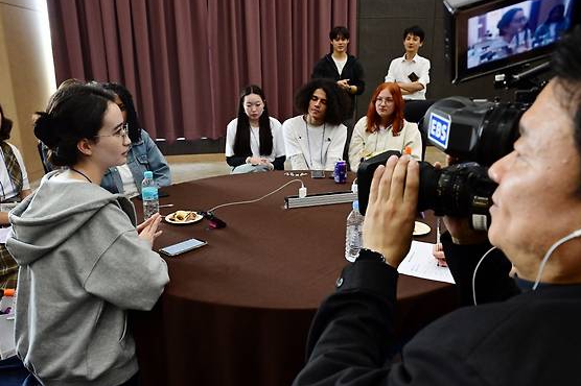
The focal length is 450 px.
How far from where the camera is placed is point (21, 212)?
131 centimetres

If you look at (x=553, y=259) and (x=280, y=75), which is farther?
(x=280, y=75)

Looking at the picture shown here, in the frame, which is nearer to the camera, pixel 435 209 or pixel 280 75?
pixel 435 209

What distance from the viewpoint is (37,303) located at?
3.97ft

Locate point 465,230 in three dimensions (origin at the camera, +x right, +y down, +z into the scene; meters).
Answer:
(0.33, 0.07, 0.85)

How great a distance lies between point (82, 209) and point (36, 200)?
175mm

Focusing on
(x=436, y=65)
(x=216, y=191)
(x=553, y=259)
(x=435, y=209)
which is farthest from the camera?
(x=436, y=65)

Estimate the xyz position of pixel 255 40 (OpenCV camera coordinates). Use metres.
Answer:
(-0.39, -1.70, 5.02)

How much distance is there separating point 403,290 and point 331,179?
3.95 feet

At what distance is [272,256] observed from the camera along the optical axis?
4.77ft

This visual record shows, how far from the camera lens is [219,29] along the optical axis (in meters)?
5.02

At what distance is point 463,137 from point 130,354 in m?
1.09

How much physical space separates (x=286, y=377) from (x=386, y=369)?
711 millimetres

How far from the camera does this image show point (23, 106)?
429 centimetres

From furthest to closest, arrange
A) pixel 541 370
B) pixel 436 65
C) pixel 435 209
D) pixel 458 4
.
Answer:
pixel 436 65 → pixel 458 4 → pixel 435 209 → pixel 541 370

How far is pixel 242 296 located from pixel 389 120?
7.00 feet

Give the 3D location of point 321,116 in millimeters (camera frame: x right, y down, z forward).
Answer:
(214, -532, 3128)

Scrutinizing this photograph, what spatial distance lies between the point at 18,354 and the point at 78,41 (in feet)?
13.8

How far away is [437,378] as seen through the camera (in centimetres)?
48

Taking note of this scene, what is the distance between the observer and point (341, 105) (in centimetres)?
314

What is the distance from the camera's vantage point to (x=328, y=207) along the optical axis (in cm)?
194

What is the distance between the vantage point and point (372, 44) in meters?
5.39

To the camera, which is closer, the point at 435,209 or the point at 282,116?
the point at 435,209
